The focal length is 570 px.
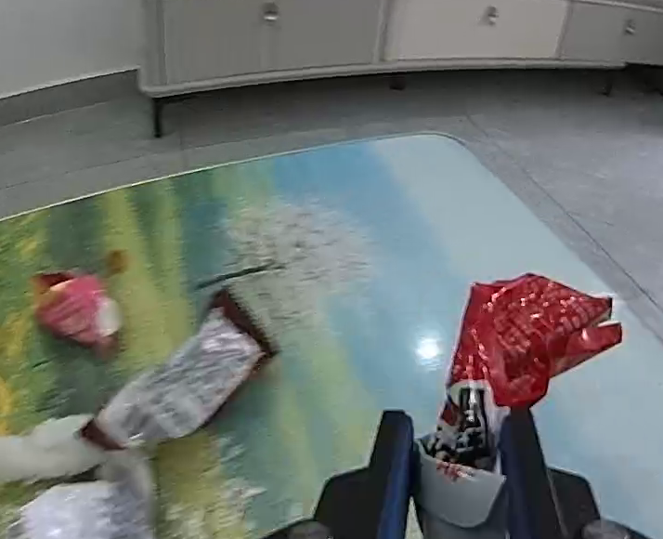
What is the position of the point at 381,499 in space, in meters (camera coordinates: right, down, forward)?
(0.007, 0.037, 0.086)

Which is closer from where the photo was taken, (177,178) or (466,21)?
(177,178)

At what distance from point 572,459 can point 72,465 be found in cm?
24.3

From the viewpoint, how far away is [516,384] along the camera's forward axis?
0.125 metres

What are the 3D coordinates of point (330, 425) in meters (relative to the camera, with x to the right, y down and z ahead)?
(-0.002, 0.076, 0.275)

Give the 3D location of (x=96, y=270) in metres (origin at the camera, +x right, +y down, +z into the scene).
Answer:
(-0.156, 0.000, 0.354)

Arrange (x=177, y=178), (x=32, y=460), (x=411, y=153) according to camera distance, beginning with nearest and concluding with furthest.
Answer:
(x=32, y=460)
(x=177, y=178)
(x=411, y=153)

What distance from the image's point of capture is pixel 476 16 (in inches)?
57.88

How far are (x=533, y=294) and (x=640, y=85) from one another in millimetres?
2249

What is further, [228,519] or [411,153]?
[411,153]

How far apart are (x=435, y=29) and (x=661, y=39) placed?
92.4cm

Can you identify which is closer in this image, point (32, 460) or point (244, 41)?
point (32, 460)

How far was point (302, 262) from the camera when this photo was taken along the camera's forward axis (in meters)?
0.363

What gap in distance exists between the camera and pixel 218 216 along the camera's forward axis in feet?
1.305

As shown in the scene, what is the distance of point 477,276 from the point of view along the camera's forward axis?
356mm

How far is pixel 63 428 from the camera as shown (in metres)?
0.239

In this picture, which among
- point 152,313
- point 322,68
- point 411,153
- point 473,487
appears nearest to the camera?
point 473,487

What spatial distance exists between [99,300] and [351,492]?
252mm

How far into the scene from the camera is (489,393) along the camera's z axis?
12.2 centimetres

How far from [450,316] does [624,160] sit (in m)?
1.396

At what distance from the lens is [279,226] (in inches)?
15.38

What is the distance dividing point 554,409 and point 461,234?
0.150m

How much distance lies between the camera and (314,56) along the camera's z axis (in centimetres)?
141.7
